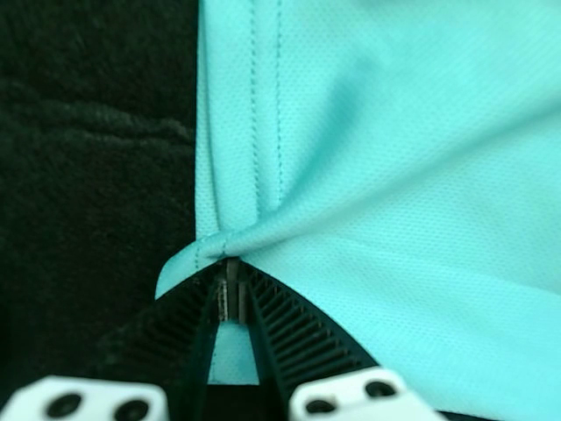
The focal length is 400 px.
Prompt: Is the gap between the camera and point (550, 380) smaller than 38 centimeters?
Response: Yes

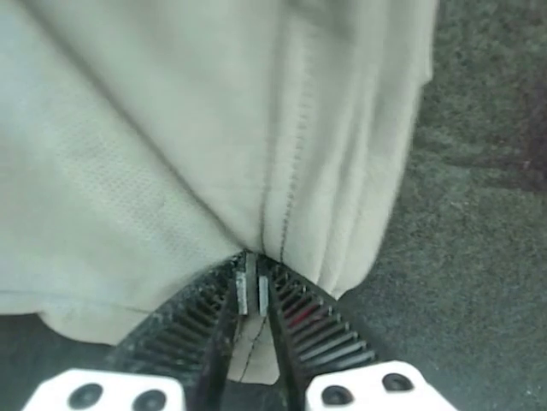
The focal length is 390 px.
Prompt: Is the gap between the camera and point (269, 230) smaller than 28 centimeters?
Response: Yes

